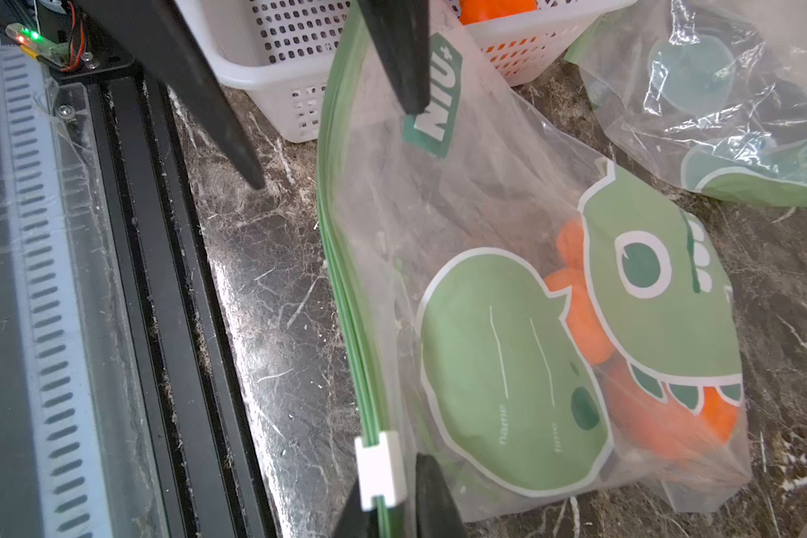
Operator: What is the remaining forward travel for the fingers to reach the orange at x=589, y=334?
Robot: 10 centimeters
Operator: Give the lateral move that would center the gripper on the orange at x=589, y=334.
Robot: 11 centimeters to the right
